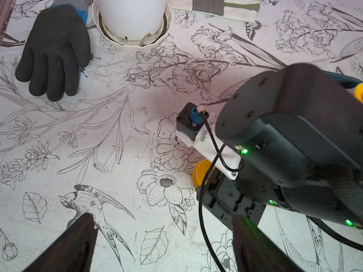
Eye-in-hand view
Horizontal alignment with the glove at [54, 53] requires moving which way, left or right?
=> left
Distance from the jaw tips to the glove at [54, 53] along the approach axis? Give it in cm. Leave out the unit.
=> 27.5
